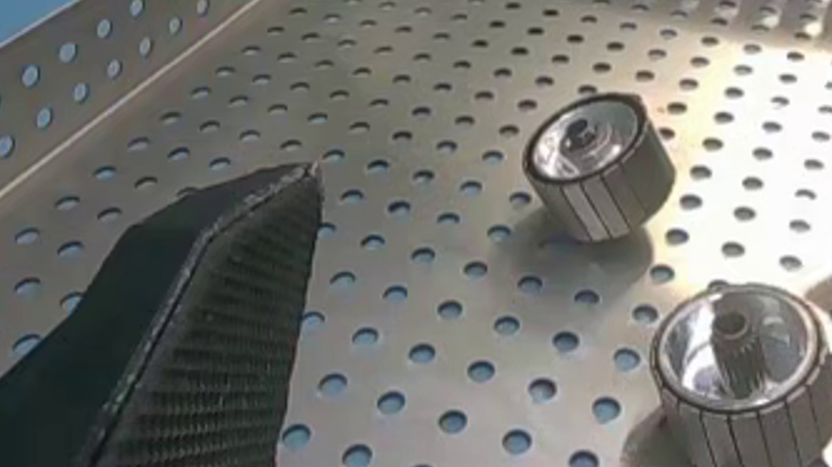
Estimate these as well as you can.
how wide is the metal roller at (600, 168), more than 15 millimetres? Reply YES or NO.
YES.
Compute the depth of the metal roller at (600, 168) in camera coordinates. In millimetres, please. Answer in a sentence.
The estimated depth of the metal roller at (600, 168) from the camera is 237 millimetres.
